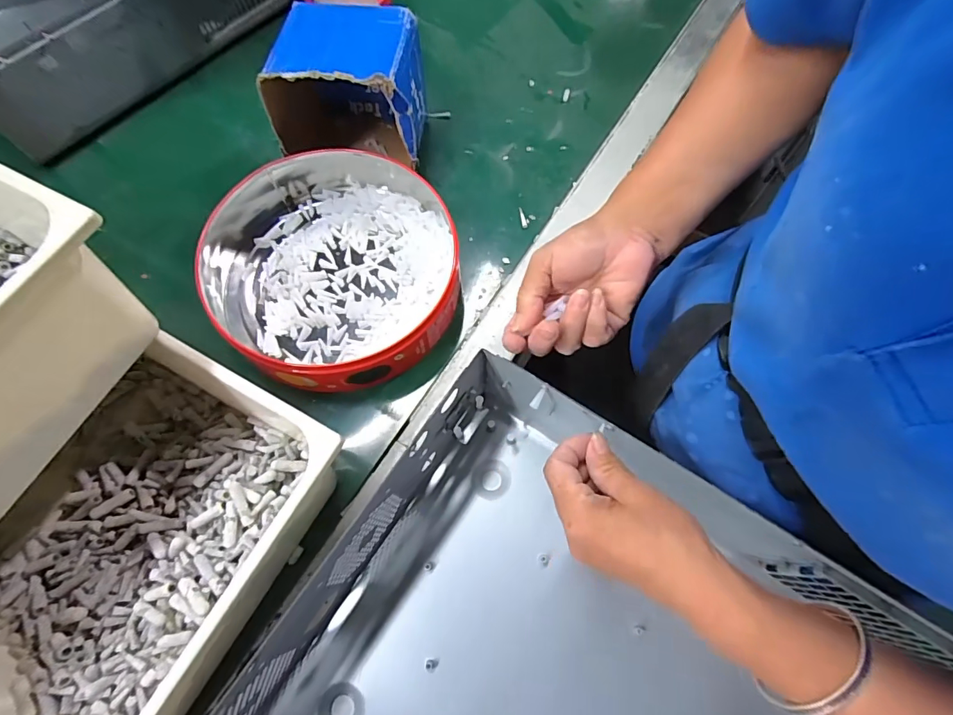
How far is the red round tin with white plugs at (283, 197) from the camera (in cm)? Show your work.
Edges: (194, 270), (459, 270)
Actual size ≈ 27.5 cm
Size in pixels = 459 - 194 = 265 px
Focal length ≈ 470 px
Distance = focal length · actual size / size in pixels = 470 · 27.5 / 265 = 48.8 cm
